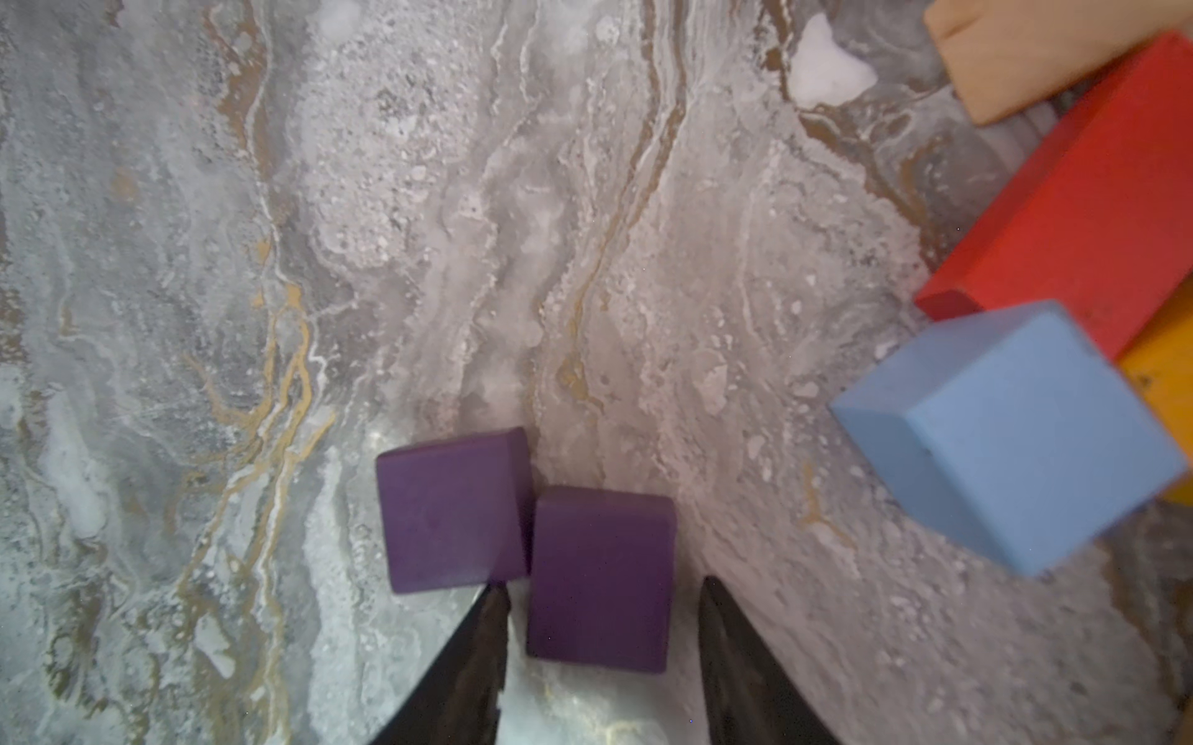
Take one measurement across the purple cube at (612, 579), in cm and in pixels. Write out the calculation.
Actual span: about 2.9 cm
Edges: (531, 573), (672, 585)
Span in pixels = sqrt((672 - 531)^2 + (585 - 573)^2) = 142 px
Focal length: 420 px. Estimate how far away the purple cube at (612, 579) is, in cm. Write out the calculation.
Distance = focal length * actual span / span in pixels = 420 * 2.9 / 142 = 8.6 cm
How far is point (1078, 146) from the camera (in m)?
0.079
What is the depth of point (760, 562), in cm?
9.7
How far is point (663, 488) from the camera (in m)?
0.100
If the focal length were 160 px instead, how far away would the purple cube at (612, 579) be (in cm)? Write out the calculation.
Distance = focal length * actual span / span in pixels = 160 * 2.9 / 142 = 3.3 cm
